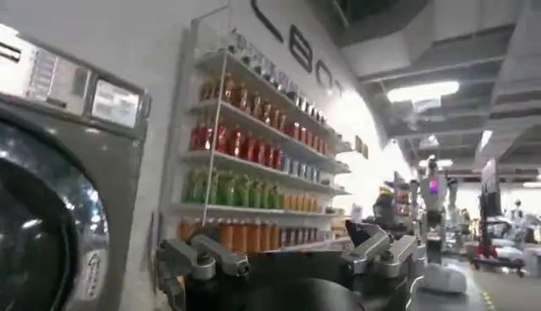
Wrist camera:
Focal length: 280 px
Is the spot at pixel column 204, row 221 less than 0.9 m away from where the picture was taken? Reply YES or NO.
NO
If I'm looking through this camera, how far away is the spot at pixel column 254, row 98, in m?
Looks like 2.12 m.
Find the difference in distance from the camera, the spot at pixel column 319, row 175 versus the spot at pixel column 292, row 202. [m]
It's 0.80 m farther away.
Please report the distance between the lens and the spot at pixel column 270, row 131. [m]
Around 2.19 m.
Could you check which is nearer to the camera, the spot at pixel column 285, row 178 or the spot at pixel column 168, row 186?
The spot at pixel column 168, row 186, I think.
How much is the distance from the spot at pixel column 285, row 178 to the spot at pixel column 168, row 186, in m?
Looks like 1.02 m.
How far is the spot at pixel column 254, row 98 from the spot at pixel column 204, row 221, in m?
Close to 0.99 m.
